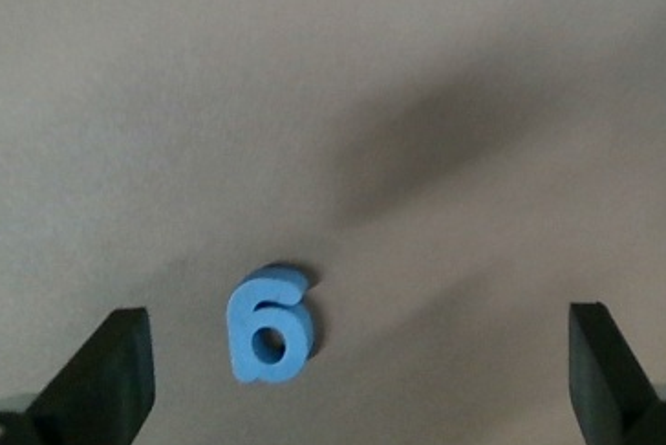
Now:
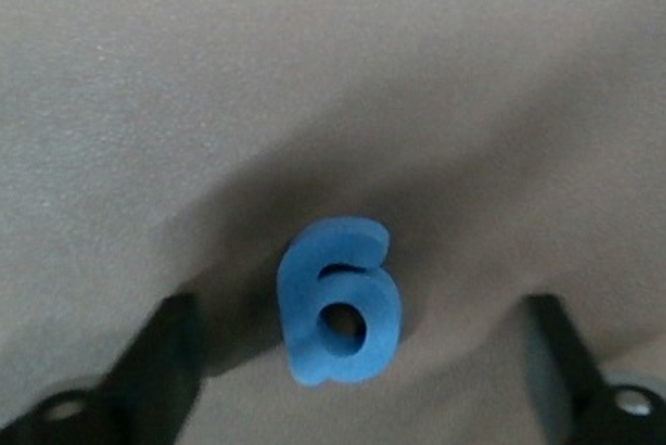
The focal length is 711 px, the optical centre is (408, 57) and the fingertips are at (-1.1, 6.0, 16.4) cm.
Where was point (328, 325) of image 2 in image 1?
[260, 340]
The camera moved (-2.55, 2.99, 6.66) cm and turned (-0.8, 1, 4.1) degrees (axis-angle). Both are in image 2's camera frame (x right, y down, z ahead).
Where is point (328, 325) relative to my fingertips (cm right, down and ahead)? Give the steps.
In image 1: (260, 340)
Lens distortion: small
With the camera's turn undone = (260, 340) rotated by (0.8, -1, -4.1) degrees = (268, 340)
Disparity in x = 268 − 328 = -60 px
Pixels from centre = 268 − 408 = -140 px
Depth = (focal length × move right − pixels from centre × move ahead) / disparity = (711 × (-2.55) − (-140) × 6.66) / (-60) = (-1813.05 − (-932.4)) / (-60) = -880.65 / (-60) = 14.7 cm
Right of the camera = (x − centre x) × depth / focal length = (328 − 408) × 14.7 / 711 = -1.7 cm
Down from the camera = (y − centre y) × depth / focal length = (325 − 57) × 14.7 / 711 = 5.5 cm
Offset = (right, down, depth) − fingertips = (-1.7, 5.5, 14.7) − (-1.1, 6.0, 16.4) = (-0.6, -0.5, -1.7) cm
Would closing now pinch that exact spot? yes
